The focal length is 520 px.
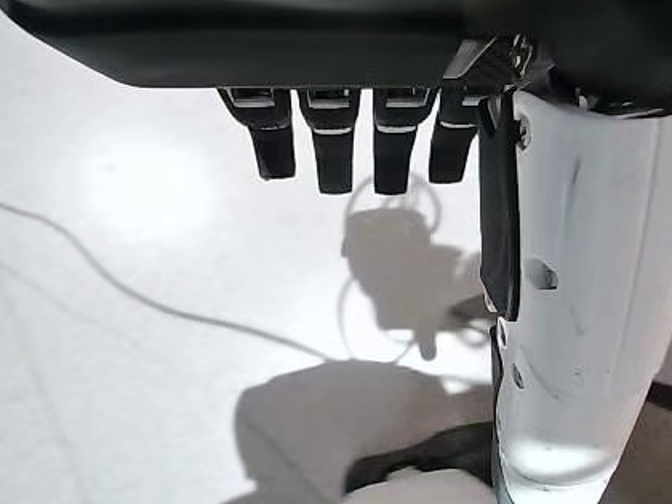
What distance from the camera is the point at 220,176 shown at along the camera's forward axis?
52.6cm

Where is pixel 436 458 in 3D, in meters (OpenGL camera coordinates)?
(0.088, -0.180, -0.458)

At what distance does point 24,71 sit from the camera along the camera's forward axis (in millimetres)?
560

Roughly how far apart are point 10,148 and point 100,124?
0.096 m

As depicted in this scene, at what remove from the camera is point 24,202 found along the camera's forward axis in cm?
54.5

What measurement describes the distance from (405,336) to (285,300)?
12.0cm

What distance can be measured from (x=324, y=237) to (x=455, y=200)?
0.437 ft

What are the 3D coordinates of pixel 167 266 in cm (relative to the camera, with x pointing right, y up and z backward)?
(-16.5, -1.4, -52.2)

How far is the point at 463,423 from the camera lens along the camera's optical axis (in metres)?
0.476

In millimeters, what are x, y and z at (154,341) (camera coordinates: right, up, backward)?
(-174, -86, -516)

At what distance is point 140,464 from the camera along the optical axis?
1.655 feet

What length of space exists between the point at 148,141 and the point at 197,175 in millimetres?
64

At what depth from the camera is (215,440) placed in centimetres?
50.0

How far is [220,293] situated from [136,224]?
0.110m

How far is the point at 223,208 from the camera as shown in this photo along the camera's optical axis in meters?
0.523

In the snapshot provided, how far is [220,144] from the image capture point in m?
0.530

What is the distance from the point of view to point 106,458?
50.9cm

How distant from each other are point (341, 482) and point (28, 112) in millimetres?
487
